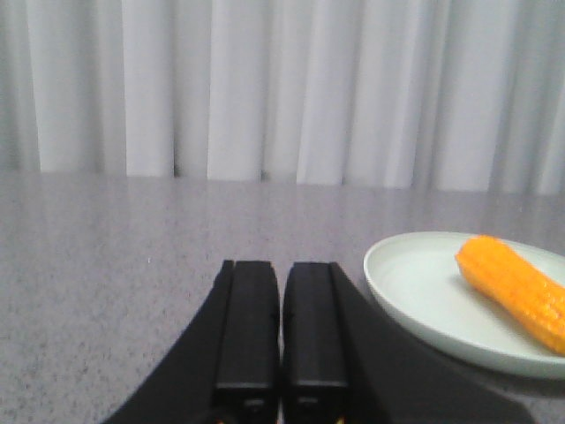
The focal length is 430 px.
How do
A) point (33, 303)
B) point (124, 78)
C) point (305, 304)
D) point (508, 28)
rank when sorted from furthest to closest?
point (124, 78)
point (508, 28)
point (33, 303)
point (305, 304)

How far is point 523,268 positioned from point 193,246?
0.985 feet

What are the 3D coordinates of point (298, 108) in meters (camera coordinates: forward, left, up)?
(0.701, -0.025, 0.136)

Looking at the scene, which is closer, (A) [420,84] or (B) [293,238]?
(B) [293,238]

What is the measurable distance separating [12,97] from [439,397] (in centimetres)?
82.6

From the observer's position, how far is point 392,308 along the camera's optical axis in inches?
11.83

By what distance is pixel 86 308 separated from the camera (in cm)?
32.7

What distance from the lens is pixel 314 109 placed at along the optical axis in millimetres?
690

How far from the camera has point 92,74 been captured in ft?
2.31

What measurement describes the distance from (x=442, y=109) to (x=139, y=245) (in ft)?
1.68

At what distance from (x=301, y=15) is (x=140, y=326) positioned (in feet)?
1.71

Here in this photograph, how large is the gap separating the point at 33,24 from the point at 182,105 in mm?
242

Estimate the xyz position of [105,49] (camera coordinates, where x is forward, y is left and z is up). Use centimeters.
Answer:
(69.4, 28.3, 22.8)

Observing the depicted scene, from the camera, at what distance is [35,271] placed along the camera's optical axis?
1.256 feet

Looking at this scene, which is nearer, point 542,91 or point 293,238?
point 293,238

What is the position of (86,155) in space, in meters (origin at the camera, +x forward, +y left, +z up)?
(0.741, 0.335, 0.062)

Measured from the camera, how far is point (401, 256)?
0.41 metres

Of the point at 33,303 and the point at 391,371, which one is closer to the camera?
the point at 391,371

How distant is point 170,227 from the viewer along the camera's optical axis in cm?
50.0

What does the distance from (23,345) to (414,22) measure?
62.0 centimetres

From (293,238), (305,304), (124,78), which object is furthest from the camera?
(124,78)

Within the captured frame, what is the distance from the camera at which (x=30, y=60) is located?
2.259 feet

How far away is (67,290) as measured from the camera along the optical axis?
1.161ft
